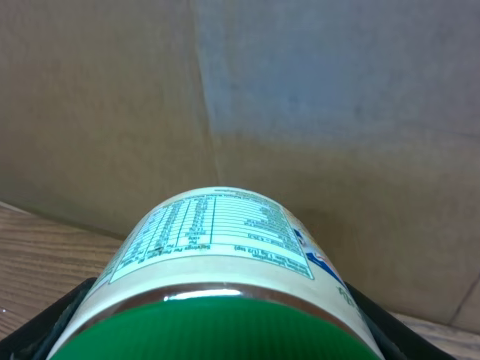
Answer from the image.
- How big a vertical shift, in the tool frame, aims the gripper at the jar at x=219, y=286?
- In the gripper frame, the jar at x=219, y=286's up/down displacement from the approach line is 2.9 cm up.
